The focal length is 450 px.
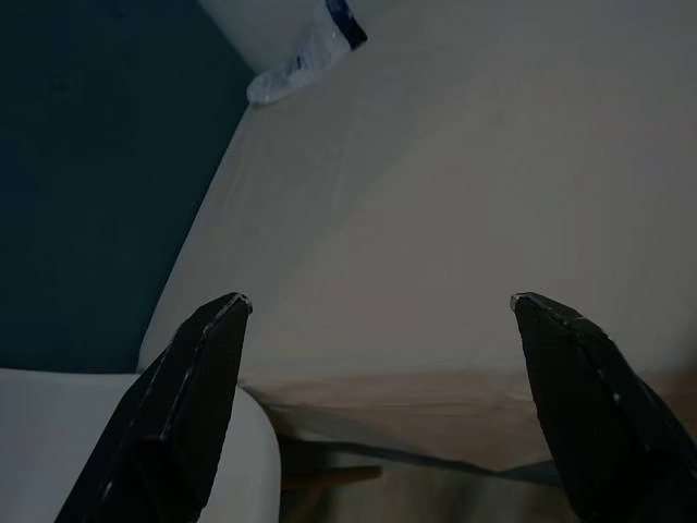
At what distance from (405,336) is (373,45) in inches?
26.64

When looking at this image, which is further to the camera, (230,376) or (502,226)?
(502,226)

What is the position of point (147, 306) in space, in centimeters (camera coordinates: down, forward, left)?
(8.7, 84.6, 39.6)

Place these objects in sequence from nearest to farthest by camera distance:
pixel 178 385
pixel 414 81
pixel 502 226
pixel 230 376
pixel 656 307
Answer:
pixel 178 385
pixel 230 376
pixel 656 307
pixel 502 226
pixel 414 81

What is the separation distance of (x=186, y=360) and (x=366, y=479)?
852mm

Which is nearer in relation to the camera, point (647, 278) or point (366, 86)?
point (647, 278)

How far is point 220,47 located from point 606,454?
1157mm

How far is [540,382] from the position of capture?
0.099m

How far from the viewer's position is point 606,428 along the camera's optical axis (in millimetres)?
74

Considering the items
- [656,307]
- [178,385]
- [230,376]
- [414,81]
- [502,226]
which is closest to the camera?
[178,385]

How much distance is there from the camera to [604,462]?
74 mm

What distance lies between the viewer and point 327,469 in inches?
31.83

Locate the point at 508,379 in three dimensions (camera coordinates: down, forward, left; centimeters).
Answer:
(10.6, 40.0, -13.7)

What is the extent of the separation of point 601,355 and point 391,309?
0.423m

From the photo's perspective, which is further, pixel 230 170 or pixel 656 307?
pixel 230 170

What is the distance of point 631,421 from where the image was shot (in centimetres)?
6.9

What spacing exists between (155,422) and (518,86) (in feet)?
2.182

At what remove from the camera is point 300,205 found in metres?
0.752

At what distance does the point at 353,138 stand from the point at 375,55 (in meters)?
0.225

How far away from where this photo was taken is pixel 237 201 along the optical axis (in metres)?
0.854

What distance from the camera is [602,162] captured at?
18.43 inches

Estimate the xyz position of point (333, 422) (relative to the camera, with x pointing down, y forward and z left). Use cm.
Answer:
(21.2, 58.5, 2.8)

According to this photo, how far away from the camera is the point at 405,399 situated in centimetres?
47.3
